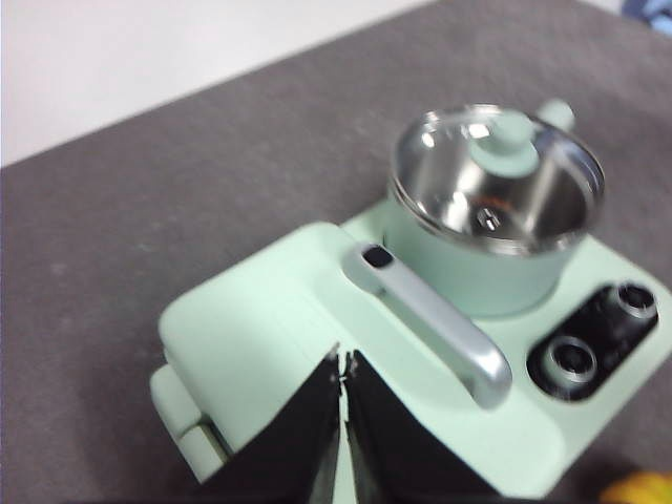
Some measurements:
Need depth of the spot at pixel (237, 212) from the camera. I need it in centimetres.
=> 53.4 centimetres
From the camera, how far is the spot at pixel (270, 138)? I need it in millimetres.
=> 620 millimetres
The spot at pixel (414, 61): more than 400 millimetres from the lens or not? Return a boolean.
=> true
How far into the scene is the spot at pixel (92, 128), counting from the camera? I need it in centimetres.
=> 62.6 centimetres
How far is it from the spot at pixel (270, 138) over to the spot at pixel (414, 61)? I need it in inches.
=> 11.1 inches
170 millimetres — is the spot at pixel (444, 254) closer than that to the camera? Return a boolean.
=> false
